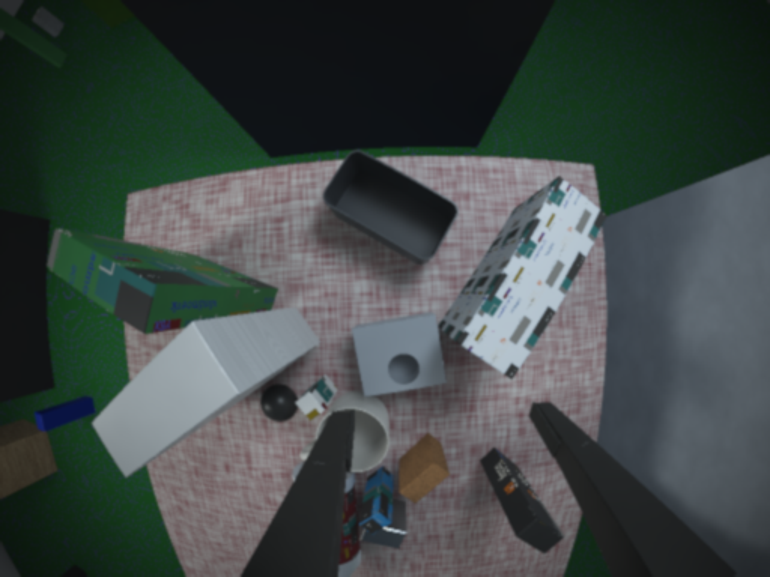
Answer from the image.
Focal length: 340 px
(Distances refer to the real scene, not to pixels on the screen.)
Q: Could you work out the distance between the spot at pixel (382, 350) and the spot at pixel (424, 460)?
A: 12 centimetres
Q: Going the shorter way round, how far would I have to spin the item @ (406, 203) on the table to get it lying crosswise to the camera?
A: 31 deg
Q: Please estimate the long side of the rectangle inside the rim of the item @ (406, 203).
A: 12 centimetres
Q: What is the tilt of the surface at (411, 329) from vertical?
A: 90 deg
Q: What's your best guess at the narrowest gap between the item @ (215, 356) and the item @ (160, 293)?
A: 1 centimetre
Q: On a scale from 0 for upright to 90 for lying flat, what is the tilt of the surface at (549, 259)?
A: 90 deg
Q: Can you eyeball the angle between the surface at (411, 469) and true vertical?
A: 0 deg
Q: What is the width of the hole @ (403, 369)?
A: 3 centimetres
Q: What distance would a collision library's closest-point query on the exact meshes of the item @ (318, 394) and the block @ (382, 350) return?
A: 3 centimetres
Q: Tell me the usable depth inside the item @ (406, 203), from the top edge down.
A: 6 centimetres
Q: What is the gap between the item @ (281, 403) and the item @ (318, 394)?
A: 2 centimetres
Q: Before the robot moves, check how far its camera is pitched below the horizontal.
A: 88 deg
